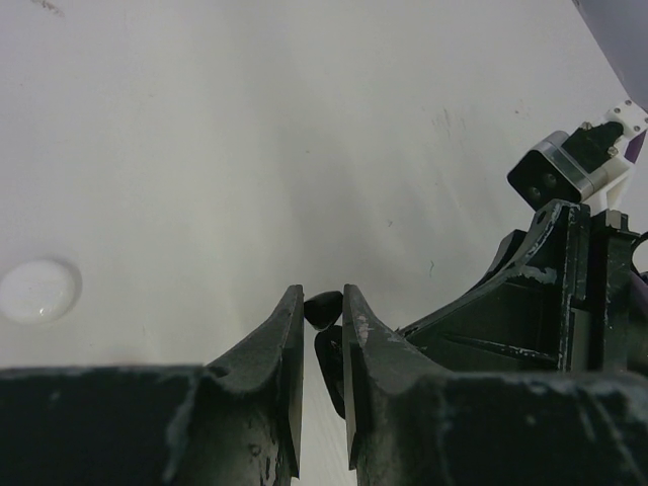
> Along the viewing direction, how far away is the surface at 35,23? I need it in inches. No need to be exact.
15 inches.
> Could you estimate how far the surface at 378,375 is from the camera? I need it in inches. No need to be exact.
3 inches.
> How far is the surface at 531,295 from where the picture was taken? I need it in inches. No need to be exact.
7 inches.
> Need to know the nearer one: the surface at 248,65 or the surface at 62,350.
The surface at 62,350.
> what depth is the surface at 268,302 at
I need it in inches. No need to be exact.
13 inches.
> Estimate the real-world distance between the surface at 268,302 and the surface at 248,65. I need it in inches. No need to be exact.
10 inches.
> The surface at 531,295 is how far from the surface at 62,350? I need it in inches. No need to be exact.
13 inches.
